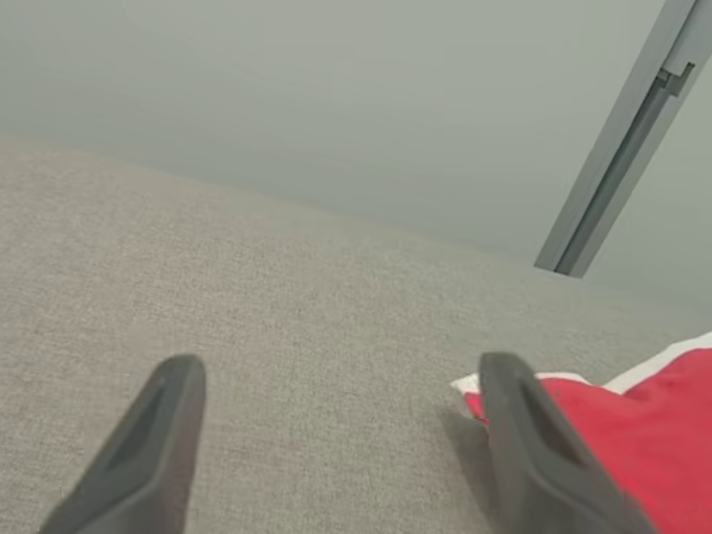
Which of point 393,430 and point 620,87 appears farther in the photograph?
point 620,87

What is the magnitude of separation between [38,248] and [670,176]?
650 millimetres

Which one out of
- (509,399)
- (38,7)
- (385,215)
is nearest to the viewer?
(509,399)

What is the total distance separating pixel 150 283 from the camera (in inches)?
12.20

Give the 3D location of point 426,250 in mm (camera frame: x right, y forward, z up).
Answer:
(43, 429, 10)

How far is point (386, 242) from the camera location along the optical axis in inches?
16.66

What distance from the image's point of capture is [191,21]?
24.60 inches

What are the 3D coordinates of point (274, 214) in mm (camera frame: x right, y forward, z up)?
(-49, 416, 31)

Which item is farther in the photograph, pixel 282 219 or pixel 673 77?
pixel 673 77

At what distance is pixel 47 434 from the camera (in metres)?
0.22

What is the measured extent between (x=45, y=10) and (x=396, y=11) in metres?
0.31

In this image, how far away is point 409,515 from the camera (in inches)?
9.18

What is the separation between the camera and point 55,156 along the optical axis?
0.41 metres

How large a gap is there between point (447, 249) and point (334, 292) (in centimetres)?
12.2

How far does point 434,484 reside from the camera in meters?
0.25

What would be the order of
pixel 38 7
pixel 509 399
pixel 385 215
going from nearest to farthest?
pixel 509 399, pixel 38 7, pixel 385 215

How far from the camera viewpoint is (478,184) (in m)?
0.73

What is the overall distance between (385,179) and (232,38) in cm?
20.2

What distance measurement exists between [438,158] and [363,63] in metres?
0.12

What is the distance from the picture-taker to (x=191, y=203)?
401 millimetres

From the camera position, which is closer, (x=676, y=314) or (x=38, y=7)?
(x=676, y=314)

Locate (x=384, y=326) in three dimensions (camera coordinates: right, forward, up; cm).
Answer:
(1.3, 33.2, -2.9)
